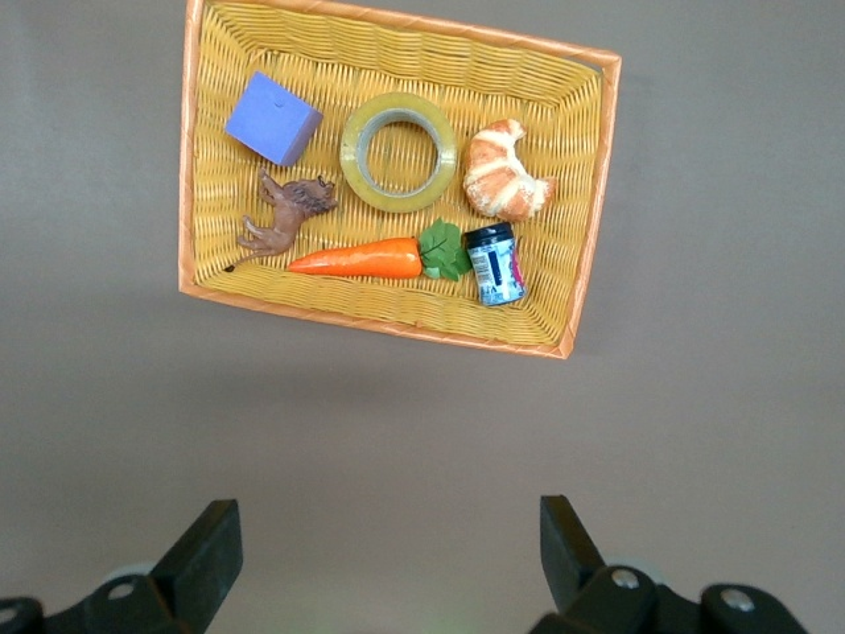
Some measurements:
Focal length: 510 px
Prompt: After a 5 inches push forward along its pointing axis, is the end effector still shy of the yellow tape roll located at (388,108)? Return a boolean.
Response: true

Prompt: Calculate the end-effector-frame translation, excluding approach, that aligns the gripper with the yellow tape roll located at (388,108). Round it.
Response: left 1 inch / up 9 inches

